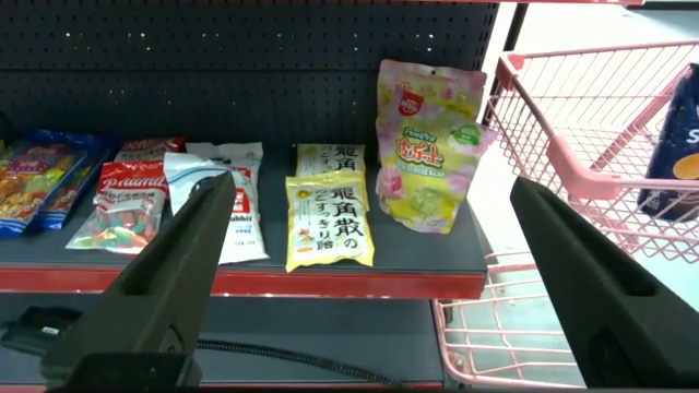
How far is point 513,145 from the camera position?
0.496 m

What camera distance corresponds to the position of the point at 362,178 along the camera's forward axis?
0.625 metres

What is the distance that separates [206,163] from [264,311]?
447mm

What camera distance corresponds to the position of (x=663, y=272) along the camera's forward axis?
1127 millimetres

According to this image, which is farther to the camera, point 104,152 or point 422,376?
point 422,376

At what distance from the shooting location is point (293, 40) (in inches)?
22.24

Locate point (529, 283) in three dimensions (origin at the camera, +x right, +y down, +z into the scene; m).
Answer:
(0.490, 0.212, 0.957)

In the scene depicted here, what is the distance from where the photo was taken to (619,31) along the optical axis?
259.6cm

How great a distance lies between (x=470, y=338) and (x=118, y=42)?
3.015 ft

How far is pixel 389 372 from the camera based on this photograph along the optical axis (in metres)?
0.776

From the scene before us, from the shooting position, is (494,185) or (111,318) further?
(494,185)

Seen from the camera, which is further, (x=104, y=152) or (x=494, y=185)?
(x=494, y=185)

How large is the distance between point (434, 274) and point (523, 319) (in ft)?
1.753

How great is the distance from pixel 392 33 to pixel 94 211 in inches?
21.04

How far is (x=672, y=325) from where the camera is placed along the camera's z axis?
69mm

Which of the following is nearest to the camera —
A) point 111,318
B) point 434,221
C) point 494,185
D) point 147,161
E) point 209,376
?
point 111,318

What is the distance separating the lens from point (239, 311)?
34.26 inches

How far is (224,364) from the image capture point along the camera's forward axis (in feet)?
2.583

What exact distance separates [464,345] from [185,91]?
0.771 meters

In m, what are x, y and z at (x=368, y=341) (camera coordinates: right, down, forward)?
(0.051, 0.313, 0.820)

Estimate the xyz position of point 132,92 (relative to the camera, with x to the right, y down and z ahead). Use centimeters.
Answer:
(-37.5, -19.7, 62.9)

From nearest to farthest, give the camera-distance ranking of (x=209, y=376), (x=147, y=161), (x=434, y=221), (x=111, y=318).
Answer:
(x=111, y=318) < (x=434, y=221) < (x=147, y=161) < (x=209, y=376)

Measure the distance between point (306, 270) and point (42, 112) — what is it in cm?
58.5
